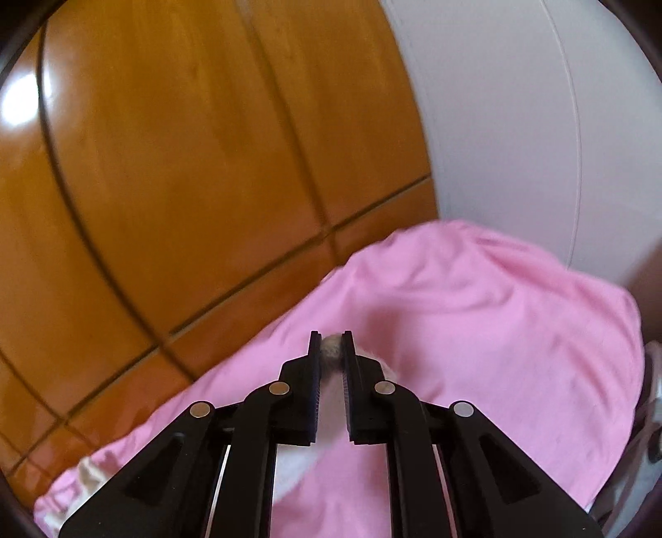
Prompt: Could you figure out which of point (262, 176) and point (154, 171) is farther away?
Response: Point (262, 176)

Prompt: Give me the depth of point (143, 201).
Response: About 11.1 in

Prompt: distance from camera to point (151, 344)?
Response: About 13.5 in

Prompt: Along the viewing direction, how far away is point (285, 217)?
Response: About 16.1 in

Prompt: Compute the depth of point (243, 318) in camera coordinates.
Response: About 16.6 in

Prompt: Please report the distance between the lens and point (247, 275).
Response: About 15.9 in

